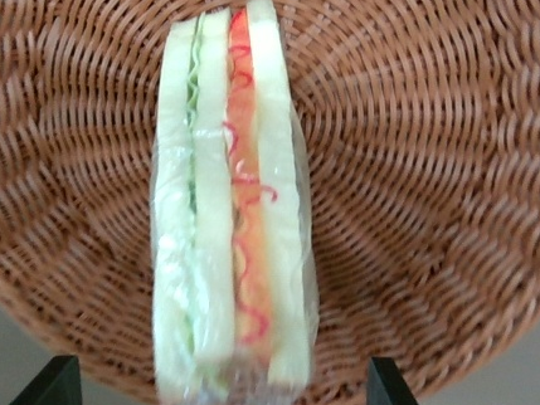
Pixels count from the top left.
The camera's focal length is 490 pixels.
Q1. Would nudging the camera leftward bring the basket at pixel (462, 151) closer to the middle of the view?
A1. no

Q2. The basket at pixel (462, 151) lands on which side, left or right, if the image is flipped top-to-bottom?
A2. right

